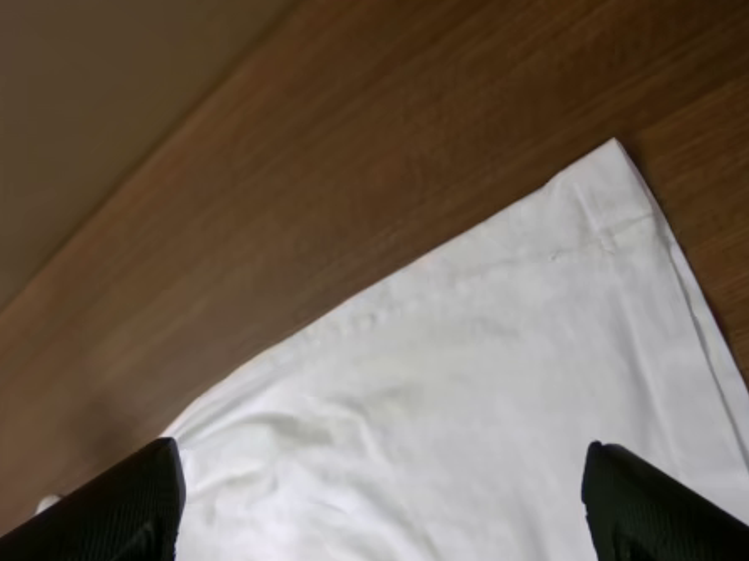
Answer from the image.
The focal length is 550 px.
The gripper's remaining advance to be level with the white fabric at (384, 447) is 160 millimeters.
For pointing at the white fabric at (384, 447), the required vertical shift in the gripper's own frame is down.
